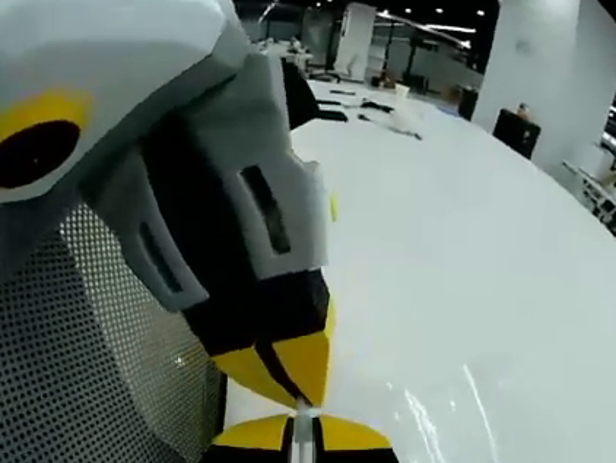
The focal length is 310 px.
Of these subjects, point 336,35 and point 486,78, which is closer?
point 486,78

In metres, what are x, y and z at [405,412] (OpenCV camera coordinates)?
(0.073, 0.131, 0.190)

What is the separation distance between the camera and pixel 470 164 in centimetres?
74.3

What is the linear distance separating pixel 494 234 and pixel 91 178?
20.36 inches

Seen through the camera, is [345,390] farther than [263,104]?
Yes

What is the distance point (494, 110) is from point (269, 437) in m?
3.084

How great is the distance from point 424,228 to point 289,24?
557.8cm

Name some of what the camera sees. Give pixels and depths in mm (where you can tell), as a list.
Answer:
- glossy white table (517,330): 273 mm
- white pillar (546,53)

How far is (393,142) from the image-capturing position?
0.726 m

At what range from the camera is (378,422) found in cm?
18.2

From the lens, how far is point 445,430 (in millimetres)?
179

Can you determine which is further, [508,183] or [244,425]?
[508,183]

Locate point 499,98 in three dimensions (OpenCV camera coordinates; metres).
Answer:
(1.738, -1.261, 2.231)

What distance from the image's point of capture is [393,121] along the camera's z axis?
81.7cm

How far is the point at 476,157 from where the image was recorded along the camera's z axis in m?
0.833

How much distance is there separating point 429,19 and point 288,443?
578.2cm

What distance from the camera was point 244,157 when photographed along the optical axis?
0.261 ft

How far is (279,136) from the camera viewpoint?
0.076 m
